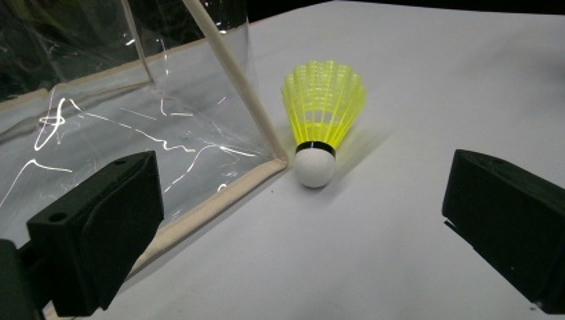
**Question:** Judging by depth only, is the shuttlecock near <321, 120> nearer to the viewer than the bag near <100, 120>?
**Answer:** yes

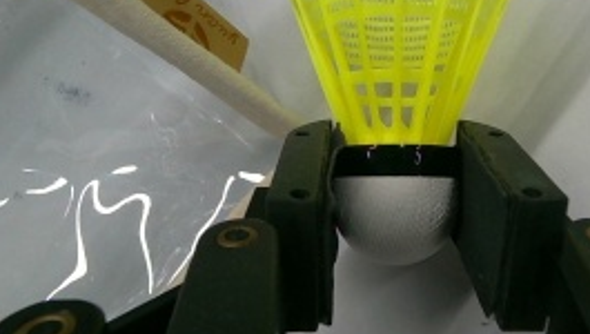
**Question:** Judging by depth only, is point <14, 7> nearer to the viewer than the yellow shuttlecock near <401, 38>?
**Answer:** no

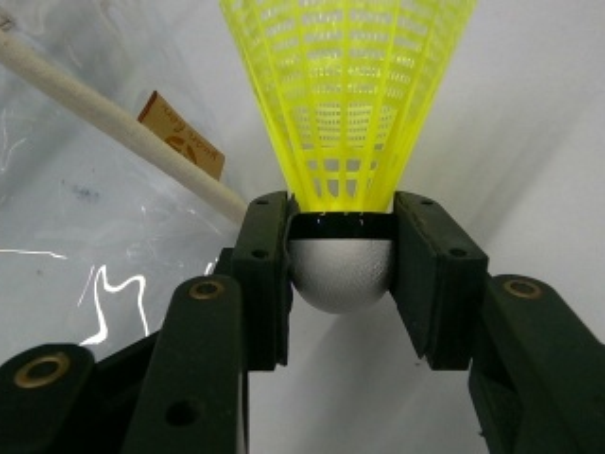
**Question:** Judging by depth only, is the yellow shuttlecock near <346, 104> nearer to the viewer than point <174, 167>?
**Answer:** yes

